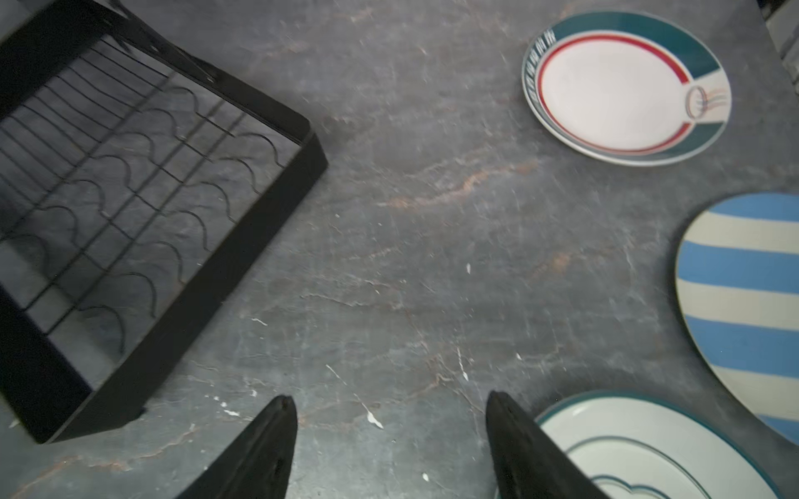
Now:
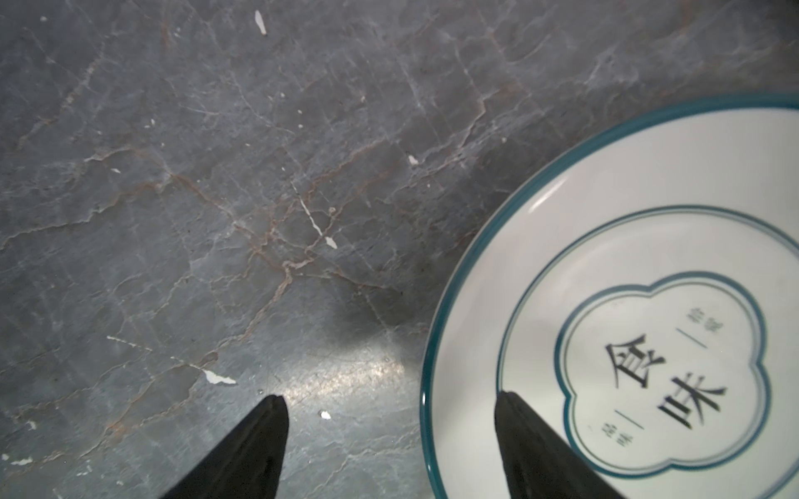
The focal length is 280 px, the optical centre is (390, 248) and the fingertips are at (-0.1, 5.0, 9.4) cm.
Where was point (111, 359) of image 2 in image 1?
[322, 378]
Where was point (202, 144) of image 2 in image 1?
[421, 300]
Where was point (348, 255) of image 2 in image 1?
[472, 387]
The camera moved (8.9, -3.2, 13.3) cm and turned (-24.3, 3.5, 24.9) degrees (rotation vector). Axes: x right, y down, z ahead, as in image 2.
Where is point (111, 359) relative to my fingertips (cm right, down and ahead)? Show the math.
In image 1: (322, 378)
Lens distortion: small
Corrected for the turn = (322, 378) rotated by (24.3, -3.5, -24.9) degrees = (344, 273)
Parallax in x = 344 - 111 = 233 px
Pixels from centre = 344 - 390 = -46 px
Depth = (focal length * move right - pixels from centre * move ahead) / parallax = (280 * 8.9 - (-46) * 13.3) / 233 = (2492 - (-611.8)) / 233 = 3103.8 / 233 = 13.3 cm
Right of the camera ≈ -13.3 cm
Down from the camera ≈ 5.0 cm
Offset = (right, down, depth) - fingertips = (-13.3, 5.0, 13.3) - (-0.1, 5.0, 9.4) = (-13.2, 0.0, 3.9) cm
Would the fingertips close on that exact spot? no
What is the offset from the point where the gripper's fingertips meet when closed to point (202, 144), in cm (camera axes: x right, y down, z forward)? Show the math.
In image 1: (421, 300)
Lens distortion: small
Corrected for the turn = (421, 300) rotated by (24.3, -3.5, -24.9) degrees = (398, 168)
Parallax in x = 398 - 202 = 196 px
Pixels from centre = 398 - 390 = 8 px
Depth = (focal length * move right - pixels from centre * move ahead) / parallax = (280 * 8.9 - 8 * 13.3) / 196 = (2492 - 106.4) / 196 = 2385.6 / 196 = 12.2 cm
Right of the camera ≈ -8.3 cm
Down from the camera ≈ -4.2 cm
Offset = (right, down, depth) - fingertips = (-8.3, -4.2, 12.2) - (-0.1, 5.0, 9.4) = (-8.2, -9.2, 2.8) cm
Would the fingertips close on that exact spot? no
